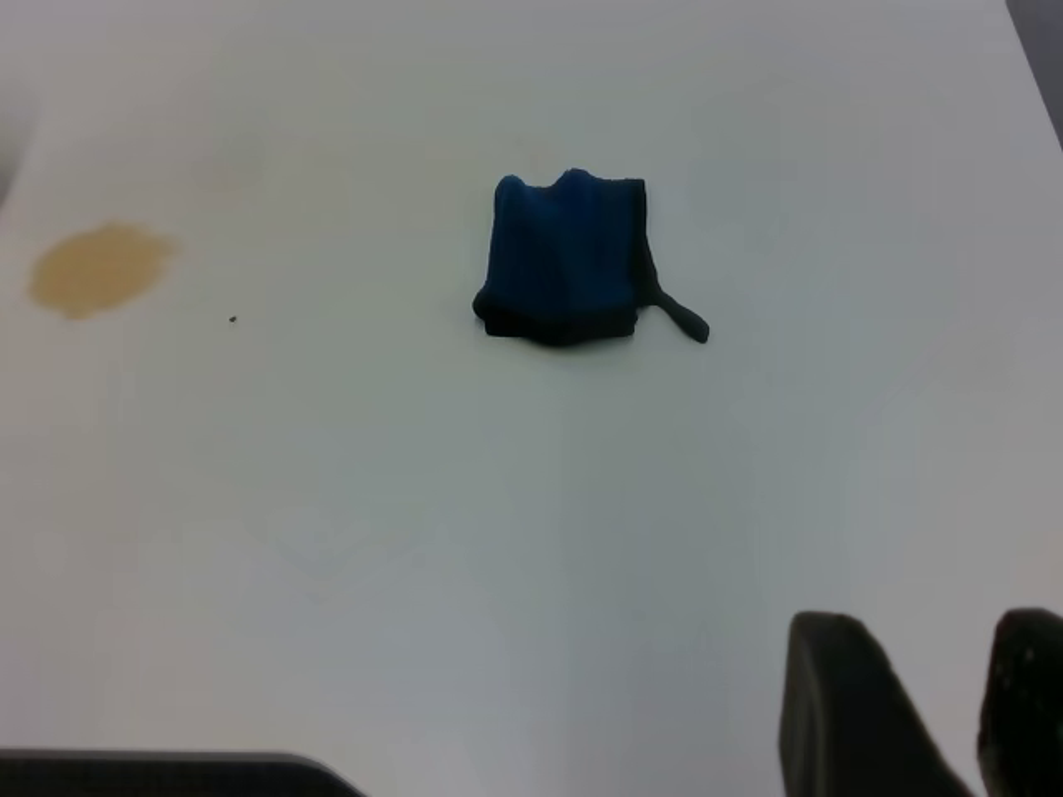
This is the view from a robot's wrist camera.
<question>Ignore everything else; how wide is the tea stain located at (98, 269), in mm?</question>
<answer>A grasp on the tea stain located at (98, 269) requires a jaw opening of about 86 mm.</answer>
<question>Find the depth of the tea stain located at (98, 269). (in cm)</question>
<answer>The distance between the lens and the tea stain located at (98, 269) is 60.8 cm.</answer>
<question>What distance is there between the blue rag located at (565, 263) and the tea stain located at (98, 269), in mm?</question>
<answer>Straight-line distance, the blue rag located at (565, 263) to the tea stain located at (98, 269): 279 mm.</answer>
